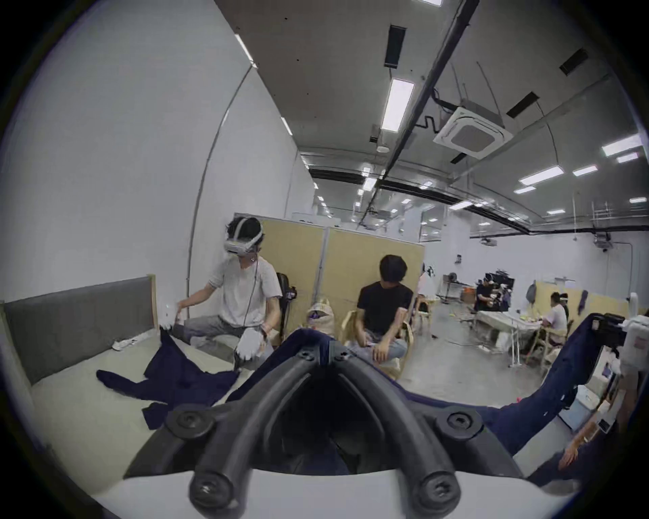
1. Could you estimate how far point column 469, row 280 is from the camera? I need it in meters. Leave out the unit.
6.46
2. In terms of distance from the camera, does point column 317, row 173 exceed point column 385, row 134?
Yes.
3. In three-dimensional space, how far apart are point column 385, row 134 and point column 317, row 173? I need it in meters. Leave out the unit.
2.78
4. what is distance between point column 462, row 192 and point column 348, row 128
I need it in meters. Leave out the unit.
4.94
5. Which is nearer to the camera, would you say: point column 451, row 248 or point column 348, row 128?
point column 348, row 128
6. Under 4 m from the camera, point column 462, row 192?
No.
